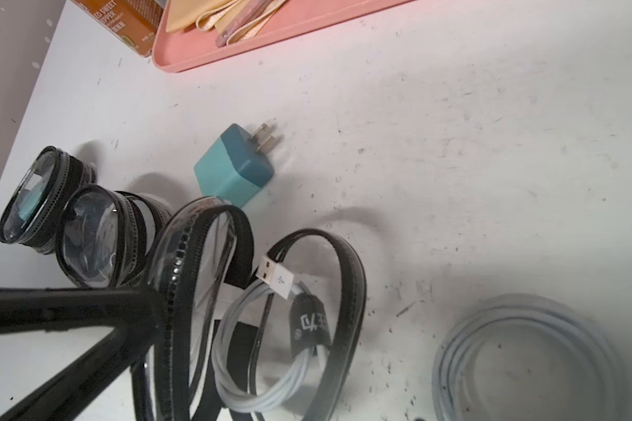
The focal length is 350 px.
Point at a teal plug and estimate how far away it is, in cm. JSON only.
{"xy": [235, 171], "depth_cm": 23.1}
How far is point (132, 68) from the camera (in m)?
0.401
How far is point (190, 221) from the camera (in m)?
0.137
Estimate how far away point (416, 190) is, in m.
0.197
